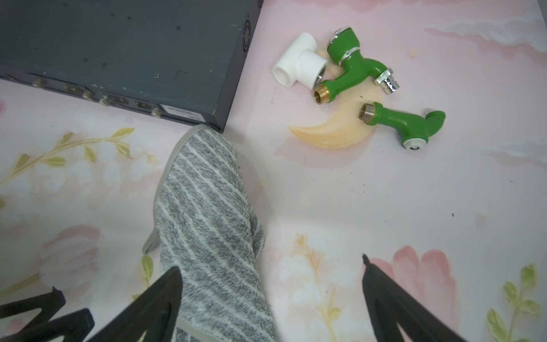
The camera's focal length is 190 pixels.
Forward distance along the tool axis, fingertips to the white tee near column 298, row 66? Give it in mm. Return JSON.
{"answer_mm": 212}

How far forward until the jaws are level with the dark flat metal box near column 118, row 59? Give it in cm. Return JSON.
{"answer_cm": 20.4}

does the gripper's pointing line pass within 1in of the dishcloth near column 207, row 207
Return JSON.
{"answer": false}

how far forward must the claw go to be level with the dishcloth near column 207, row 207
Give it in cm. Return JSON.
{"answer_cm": 8.3}

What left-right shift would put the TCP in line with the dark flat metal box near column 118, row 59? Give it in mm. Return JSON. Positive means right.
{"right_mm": -192}

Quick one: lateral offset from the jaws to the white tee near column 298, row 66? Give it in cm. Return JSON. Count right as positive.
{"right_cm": 3.4}

